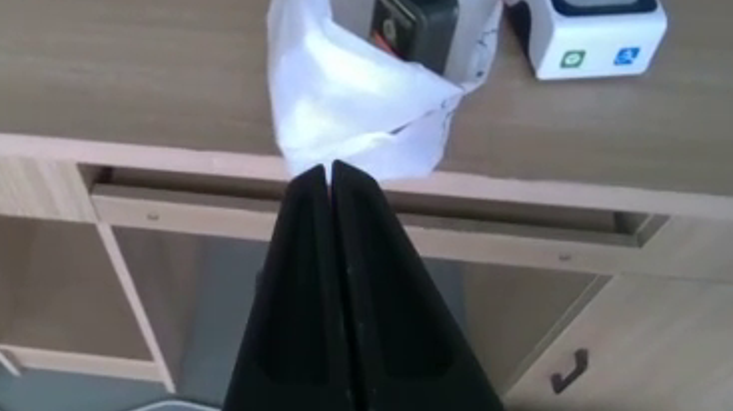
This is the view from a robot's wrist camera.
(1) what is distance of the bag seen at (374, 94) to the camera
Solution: 0.426 m
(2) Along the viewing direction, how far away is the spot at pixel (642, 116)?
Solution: 0.566 m
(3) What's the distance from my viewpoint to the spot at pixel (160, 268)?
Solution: 0.877 m
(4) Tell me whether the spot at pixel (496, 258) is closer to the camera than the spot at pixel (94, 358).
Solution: Yes
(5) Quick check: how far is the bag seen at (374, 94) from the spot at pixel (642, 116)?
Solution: 0.255 m
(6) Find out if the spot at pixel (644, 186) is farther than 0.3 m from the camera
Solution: Yes
